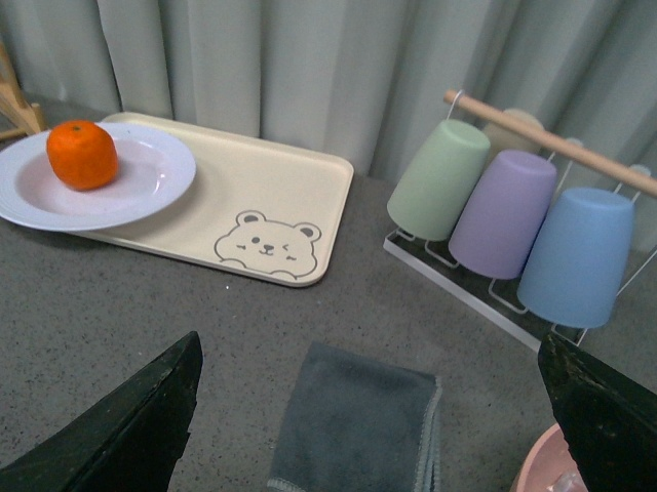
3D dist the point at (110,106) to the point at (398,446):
26 inches
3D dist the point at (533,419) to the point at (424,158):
10 inches
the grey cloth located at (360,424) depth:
13 inches
